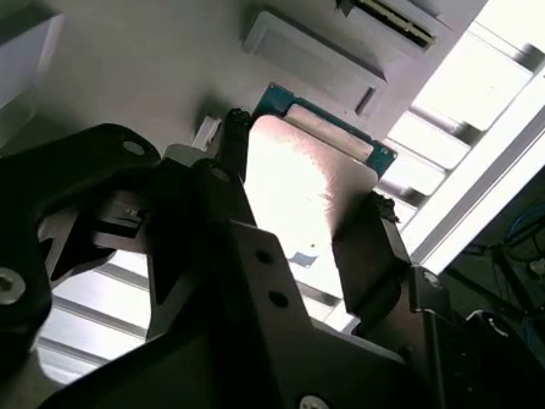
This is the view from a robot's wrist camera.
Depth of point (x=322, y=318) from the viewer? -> Approximately 291 mm.
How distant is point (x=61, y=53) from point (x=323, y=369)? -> Approximately 182 mm.
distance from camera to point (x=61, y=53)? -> Approximately 199 mm.
